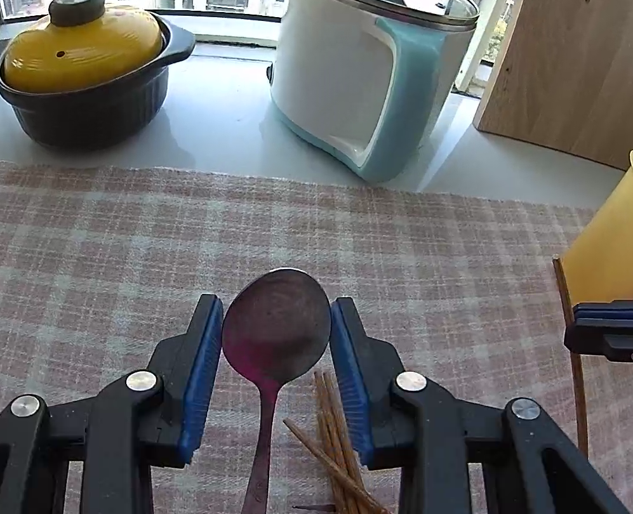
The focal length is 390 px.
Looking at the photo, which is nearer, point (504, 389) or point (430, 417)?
point (430, 417)

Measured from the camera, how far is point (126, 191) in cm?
27.1

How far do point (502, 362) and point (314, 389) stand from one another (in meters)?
0.142

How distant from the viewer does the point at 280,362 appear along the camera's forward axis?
11.6 cm

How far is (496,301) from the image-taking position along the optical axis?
0.288 metres

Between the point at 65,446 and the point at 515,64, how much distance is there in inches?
18.86

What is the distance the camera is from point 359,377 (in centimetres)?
8.7

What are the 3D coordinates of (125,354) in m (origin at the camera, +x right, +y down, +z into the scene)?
(-0.111, 0.061, 0.209)

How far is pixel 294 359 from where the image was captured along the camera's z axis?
11.8 cm

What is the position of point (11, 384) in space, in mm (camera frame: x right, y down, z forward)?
(-179, 86, 175)

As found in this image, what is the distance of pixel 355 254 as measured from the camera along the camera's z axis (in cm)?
28.4

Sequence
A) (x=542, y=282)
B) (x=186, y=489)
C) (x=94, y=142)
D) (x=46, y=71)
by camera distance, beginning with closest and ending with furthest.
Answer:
(x=186, y=489) → (x=46, y=71) → (x=94, y=142) → (x=542, y=282)

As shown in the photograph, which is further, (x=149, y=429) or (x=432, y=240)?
(x=432, y=240)

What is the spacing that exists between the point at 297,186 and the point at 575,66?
14.91 inches

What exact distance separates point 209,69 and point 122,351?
319 mm

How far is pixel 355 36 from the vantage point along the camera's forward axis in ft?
0.785

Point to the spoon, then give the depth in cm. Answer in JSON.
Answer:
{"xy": [275, 348], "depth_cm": 11.5}

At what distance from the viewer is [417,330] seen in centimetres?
26.2
